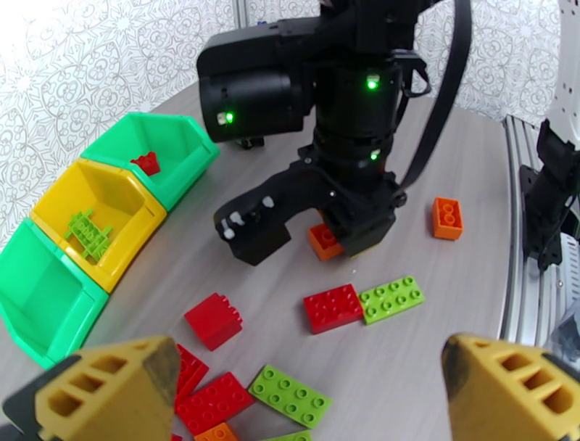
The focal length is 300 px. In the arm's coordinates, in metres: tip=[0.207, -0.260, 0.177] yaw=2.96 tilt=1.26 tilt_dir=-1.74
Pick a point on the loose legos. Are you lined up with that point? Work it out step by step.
Loose legos: at (213, 318)
Spot straight below the gripper: (311, 410)
Gap right in the picture ≈ -0.084 m
Gap up in the picture ≈ 0.075 m
Picture right, in the arm's axes = (cos(yaw), sin(yaw)) = (cos(2.96), sin(2.96)) = (-0.984, 0.181)
Picture up, in the arm's axes = (-sin(yaw), cos(yaw)) = (-0.181, -0.984)
Move = gap right × picture right + gap up × picture up = -0.084 × (-0.984, 0.181) + 0.075 × (-0.181, -0.984) = (0.069, -0.089) m
New position = tip + move = (0.207, -0.260) + (0.069, -0.089) = (0.276, -0.349) m
Distance to move = √(0.069² + (-0.089)²) = 0.113 m
Lined up (within 0.02 m)? 0.113 ≥ 0.02, so no
